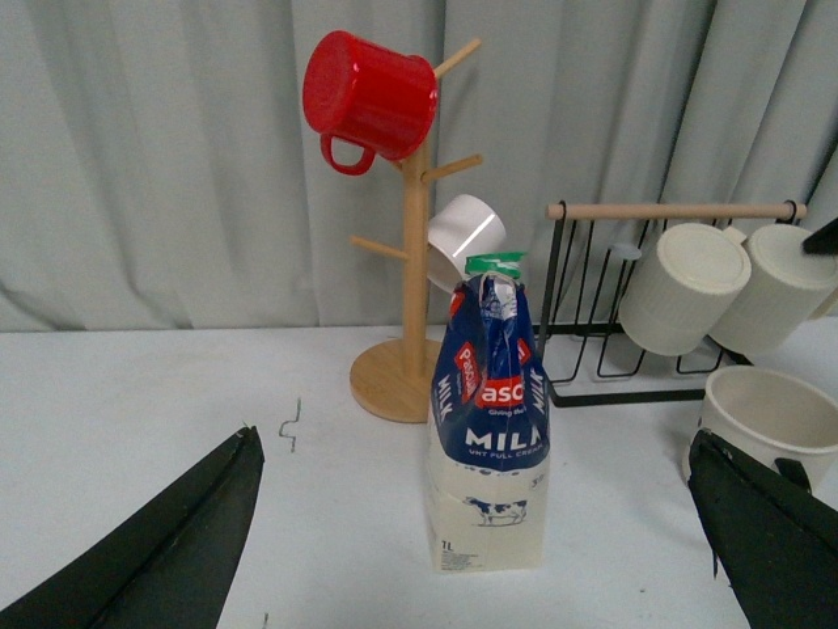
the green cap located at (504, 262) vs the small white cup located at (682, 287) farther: The small white cup
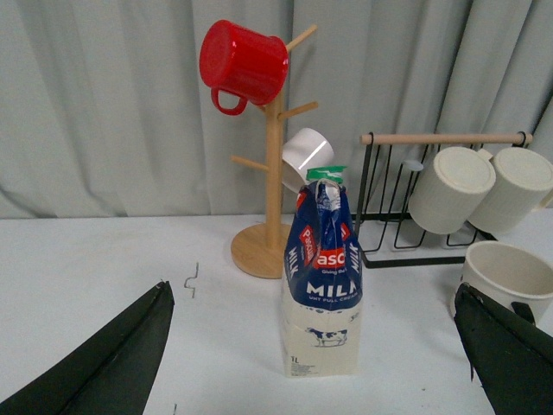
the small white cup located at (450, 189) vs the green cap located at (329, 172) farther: The small white cup
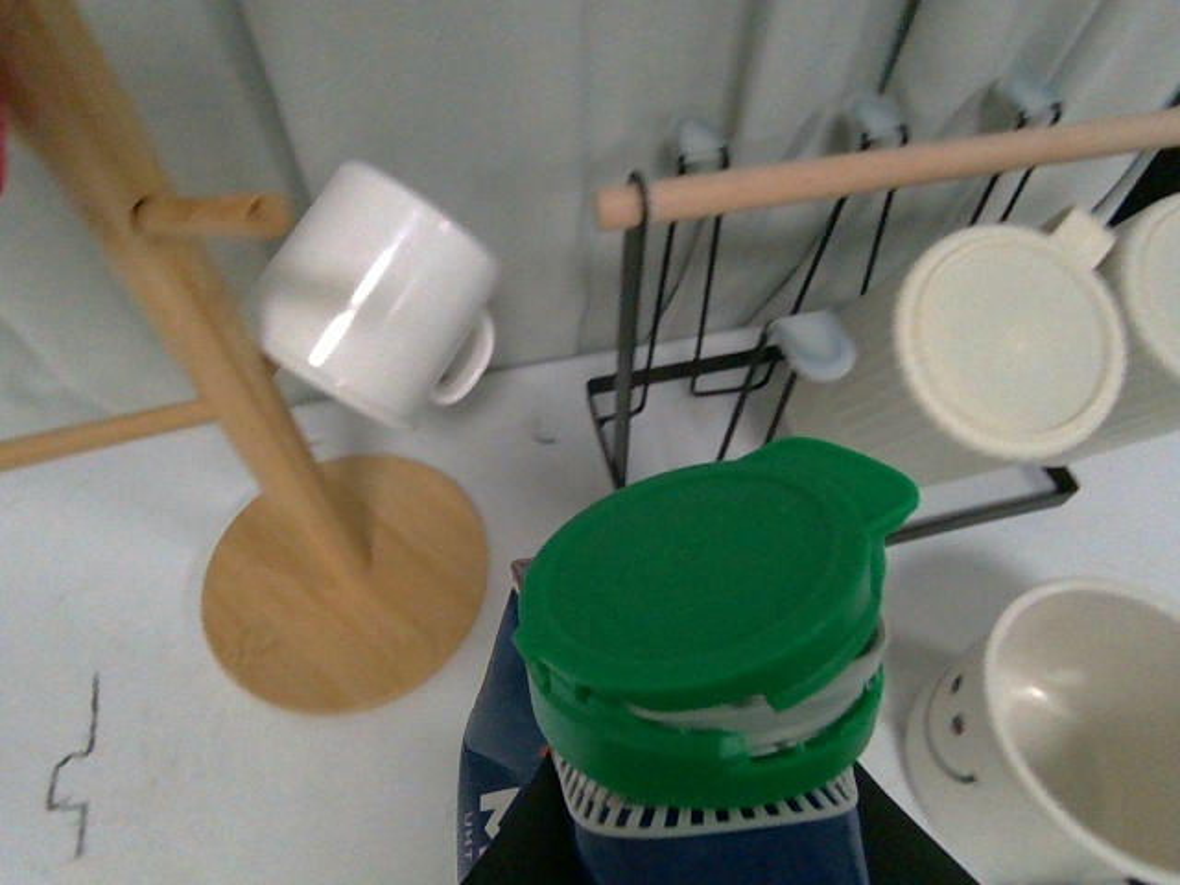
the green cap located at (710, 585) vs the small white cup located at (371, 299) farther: The small white cup
